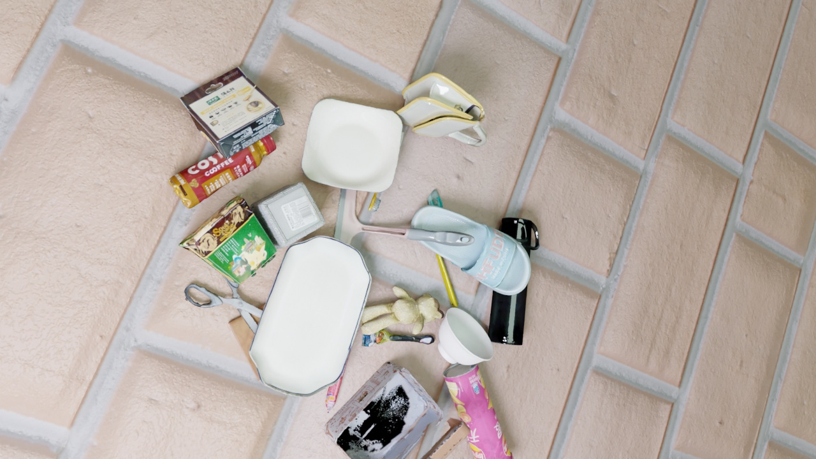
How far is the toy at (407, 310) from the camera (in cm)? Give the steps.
Edge pixels: (362, 314), (443, 314)
Physical size parallel to the image plane ≈ 14.6 cm
Size in the image = 443 − 362 = 81 px
Focal length ≈ 580 px
Distance from the camera = focal length × physical size / size in the image = 580 × 14.6 / 81 = 104.5 cm
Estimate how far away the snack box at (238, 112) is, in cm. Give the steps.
Edge pixels: (200, 131), (263, 92)
Physical size parallel to the image plane ≈ 12.0 cm
Size in the image = √((263 − 200)² + (131 − 92)²) = 74 px
Distance from the camera = focal length × physical size / size in the image = 580 × 12.0 / 74 = 94.1 cm
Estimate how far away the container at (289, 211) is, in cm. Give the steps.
Edge pixels: (264, 227), (314, 201)
Physical size parallel to the image plane ≈ 9.2 cm
Size in the image = √((314 − 264)² + (227 − 201)²) = 56 px
Distance from the camera = focal length × physical size / size in the image = 580 × 9.2 / 56 = 95.3 cm
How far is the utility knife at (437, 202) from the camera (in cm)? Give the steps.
Edge pixels: (432, 190), (445, 266)
Physical size parallel to the image plane ≈ 14.6 cm
Size in the image = √((445 − 432)² + (266 − 190)²) = 77 px
Distance from the camera = focal length × physical size / size in the image = 580 × 14.6 / 77 = 110.0 cm
